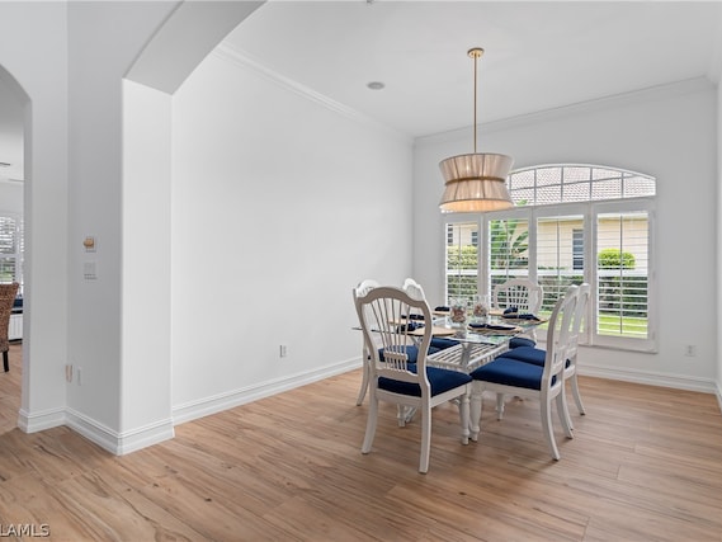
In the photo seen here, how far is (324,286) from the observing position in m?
4.65

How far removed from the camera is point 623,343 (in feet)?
14.7

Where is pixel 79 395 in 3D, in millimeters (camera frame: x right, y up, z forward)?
(-2002, -885, 3037)

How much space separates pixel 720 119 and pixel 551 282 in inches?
83.7

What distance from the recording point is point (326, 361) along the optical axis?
4.68 meters

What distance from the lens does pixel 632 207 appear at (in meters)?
4.43

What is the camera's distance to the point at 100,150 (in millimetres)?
2869

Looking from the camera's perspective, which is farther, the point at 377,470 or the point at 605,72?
the point at 605,72

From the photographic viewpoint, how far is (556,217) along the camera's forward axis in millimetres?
4878

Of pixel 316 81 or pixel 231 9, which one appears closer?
pixel 231 9

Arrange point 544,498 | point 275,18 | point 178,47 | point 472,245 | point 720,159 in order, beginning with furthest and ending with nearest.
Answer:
point 472,245, point 720,159, point 275,18, point 178,47, point 544,498

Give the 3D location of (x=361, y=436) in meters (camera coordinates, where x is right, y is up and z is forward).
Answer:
(0.00, -1.17, 3.00)

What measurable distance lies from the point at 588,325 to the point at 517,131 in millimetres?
2445

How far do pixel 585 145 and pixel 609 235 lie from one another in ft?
3.42

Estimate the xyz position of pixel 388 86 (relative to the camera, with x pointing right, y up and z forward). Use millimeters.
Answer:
(285, 1867, 4302)

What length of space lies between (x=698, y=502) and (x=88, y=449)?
3499mm

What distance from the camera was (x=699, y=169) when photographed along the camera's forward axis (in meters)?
4.07

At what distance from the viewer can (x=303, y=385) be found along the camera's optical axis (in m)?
4.31

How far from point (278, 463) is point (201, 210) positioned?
2032 millimetres

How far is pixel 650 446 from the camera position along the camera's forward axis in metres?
2.82

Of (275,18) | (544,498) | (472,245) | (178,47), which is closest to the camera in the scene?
(544,498)

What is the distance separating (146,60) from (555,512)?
341cm

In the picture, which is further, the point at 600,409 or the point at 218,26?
the point at 600,409
